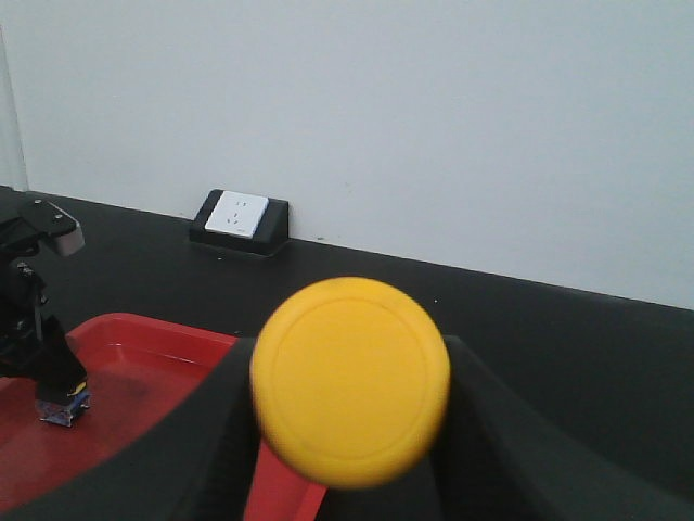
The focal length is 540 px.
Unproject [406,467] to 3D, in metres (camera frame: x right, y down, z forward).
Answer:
(0.011, 0.040, 0.096)

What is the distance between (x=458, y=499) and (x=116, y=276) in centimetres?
77.7

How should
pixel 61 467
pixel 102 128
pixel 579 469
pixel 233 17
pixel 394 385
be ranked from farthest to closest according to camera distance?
1. pixel 102 128
2. pixel 233 17
3. pixel 61 467
4. pixel 394 385
5. pixel 579 469

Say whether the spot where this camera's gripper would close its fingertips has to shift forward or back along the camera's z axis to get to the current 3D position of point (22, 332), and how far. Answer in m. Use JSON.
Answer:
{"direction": "forward", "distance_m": 0.298}

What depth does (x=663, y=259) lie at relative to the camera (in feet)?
2.60

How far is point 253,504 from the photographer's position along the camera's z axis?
1.441 ft

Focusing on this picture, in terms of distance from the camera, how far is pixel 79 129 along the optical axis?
1.02 meters

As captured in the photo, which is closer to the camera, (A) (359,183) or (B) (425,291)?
(B) (425,291)

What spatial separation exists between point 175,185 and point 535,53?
651 millimetres

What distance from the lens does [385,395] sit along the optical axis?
0.319 feet

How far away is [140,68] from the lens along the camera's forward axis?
3.063ft

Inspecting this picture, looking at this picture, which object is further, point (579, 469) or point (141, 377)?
point (141, 377)

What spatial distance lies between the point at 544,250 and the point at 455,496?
31.32 inches

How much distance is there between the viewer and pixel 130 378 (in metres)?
0.57

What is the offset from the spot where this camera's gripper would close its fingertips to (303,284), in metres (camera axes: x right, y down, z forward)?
(-0.064, 0.031, 0.677)

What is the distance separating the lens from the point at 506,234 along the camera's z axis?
2.775ft

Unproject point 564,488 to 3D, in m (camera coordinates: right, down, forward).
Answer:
(0.026, 0.030, 0.065)

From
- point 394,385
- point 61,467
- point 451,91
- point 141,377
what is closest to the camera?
point 394,385

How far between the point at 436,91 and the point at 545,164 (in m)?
0.19

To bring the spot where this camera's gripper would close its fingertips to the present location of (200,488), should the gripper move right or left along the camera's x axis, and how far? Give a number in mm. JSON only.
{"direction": "left", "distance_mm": 18}

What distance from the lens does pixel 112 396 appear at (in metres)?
0.54

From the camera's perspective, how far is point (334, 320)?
0.337 ft

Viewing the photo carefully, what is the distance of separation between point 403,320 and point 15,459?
0.49 meters

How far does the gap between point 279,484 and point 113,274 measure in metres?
0.47

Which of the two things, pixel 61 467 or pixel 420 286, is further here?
pixel 420 286

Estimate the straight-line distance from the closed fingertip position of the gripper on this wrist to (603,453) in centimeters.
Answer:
50.0

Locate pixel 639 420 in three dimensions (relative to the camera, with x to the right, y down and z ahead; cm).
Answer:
(30.6, 18.5, 56.6)
